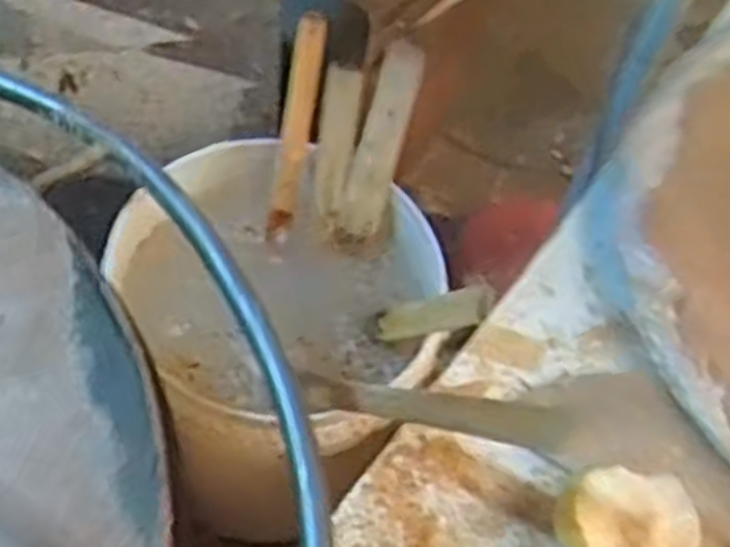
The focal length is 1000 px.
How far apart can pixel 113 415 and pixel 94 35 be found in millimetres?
533

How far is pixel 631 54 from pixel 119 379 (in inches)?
36.01

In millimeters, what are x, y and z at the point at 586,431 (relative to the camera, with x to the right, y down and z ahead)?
(168, 121, 812)

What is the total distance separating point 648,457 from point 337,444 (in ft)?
0.756

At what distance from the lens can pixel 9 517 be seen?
51.0 cm

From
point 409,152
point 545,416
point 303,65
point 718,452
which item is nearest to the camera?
point 545,416

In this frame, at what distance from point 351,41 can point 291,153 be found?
35.9 centimetres

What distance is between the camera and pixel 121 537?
1.687ft

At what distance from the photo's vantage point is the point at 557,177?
5.978 ft

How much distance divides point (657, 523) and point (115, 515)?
37.4 centimetres

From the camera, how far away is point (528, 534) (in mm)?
752

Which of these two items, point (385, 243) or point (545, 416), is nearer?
point (545, 416)

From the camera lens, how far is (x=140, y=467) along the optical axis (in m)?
0.538

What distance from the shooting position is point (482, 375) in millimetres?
830

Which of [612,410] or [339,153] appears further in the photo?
[339,153]

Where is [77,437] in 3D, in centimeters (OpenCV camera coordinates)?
(-15.8, 9.1, 54.1)

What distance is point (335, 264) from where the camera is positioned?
0.914 metres

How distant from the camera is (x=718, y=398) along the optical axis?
2.591 feet

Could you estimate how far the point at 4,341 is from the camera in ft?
1.869

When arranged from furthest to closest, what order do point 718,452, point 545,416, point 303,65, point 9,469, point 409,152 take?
1. point 409,152
2. point 303,65
3. point 718,452
4. point 545,416
5. point 9,469

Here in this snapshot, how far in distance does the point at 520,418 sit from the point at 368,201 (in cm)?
31.6

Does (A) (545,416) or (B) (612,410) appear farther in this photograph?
(B) (612,410)

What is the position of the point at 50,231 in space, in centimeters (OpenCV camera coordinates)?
(-19.9, -2.6, 61.9)
